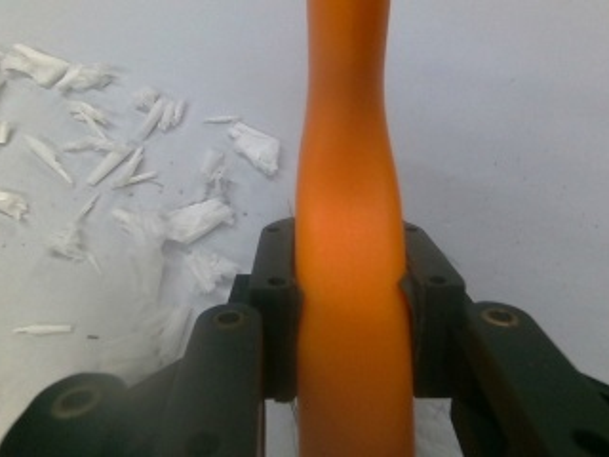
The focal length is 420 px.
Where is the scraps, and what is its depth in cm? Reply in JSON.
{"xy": [48, 157], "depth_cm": 21.8}
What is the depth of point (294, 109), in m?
0.21
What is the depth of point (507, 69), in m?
0.20
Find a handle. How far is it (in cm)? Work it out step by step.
Position in the image: (347, 191)
Edges: (295, 229), (401, 227)
Apparent size = √((401 − 295)² + (229 − 227)²) = 106 px
Physical size ≈ 2.3 cm
Depth = focal length × physical size / apparent size = 420 × 2.3 / 106 = 9.1 cm
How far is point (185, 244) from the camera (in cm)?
18.7
